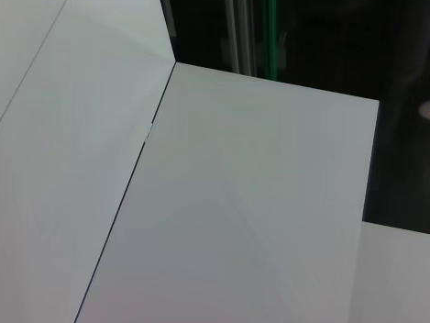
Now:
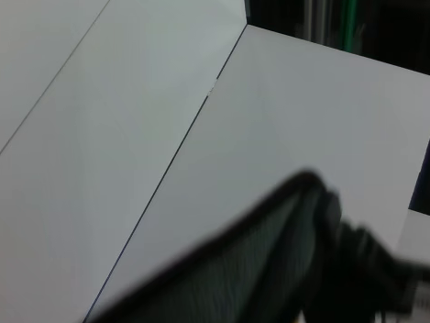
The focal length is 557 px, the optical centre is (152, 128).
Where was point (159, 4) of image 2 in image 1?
[82, 62]
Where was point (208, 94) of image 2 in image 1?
[145, 141]
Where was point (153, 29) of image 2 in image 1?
[78, 90]
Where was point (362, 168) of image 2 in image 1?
[308, 202]
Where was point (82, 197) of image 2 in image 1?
[19, 286]
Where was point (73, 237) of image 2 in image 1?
out of view
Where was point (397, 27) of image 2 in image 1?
[316, 33]
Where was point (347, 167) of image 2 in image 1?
[293, 203]
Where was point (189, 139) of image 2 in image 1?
[130, 192]
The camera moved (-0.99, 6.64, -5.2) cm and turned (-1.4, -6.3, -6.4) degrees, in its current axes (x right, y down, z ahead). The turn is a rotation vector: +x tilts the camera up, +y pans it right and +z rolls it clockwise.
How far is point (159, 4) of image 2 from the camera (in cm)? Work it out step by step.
Same point in image 1: (82, 62)
Lens distortion: small
Corrected for the turn = (82, 62) rotated by (1.4, 6.3, 6.4) degrees = (152, 45)
Shift in y = 45 - 4 = 41 px
Pixels from centre = 45 - 128 = -83 px
Depth = (focal length * move down - pixels from centre * move ahead) / shift = (557 * 6.64 - (-83) * (-5.2)) / 41 = (3698.48 - 431.6) / 41 = 3266.88 / 41 = 79.7 cm
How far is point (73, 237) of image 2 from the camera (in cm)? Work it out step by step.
Same point in image 1: out of view, so can't triangulate
Depth: about 76.7 cm
